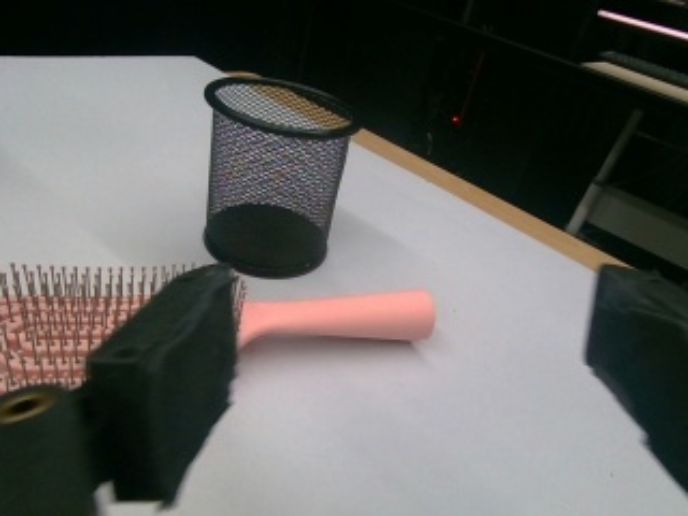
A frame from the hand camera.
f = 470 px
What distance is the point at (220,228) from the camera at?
289 mm

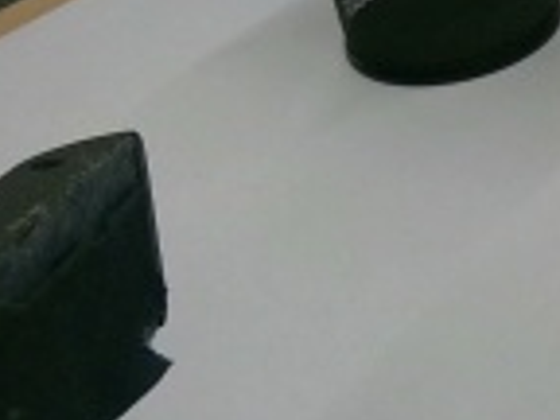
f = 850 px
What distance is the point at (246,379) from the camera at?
208 mm

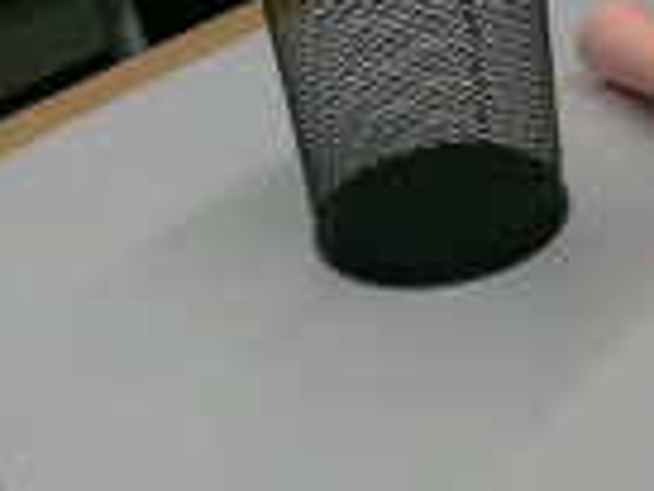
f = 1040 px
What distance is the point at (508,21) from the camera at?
279 mm

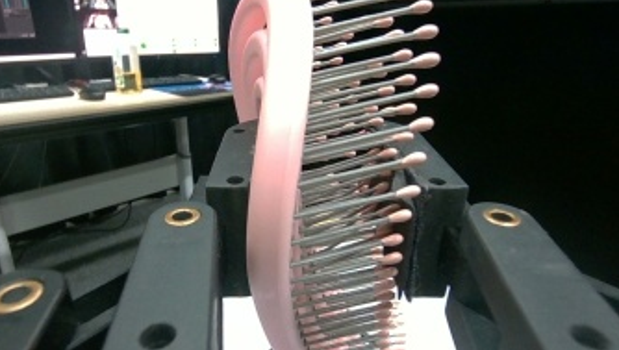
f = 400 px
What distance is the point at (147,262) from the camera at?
63 mm

